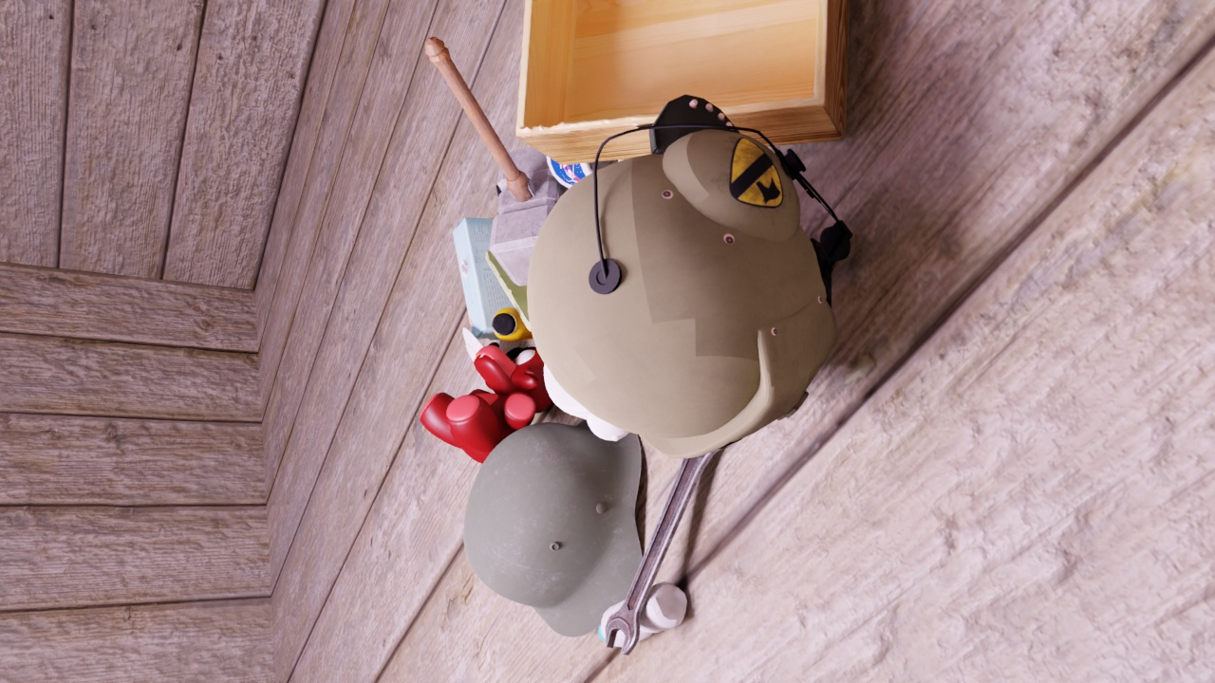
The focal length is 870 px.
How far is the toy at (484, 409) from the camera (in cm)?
109.3
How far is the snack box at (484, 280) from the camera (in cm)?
125.0
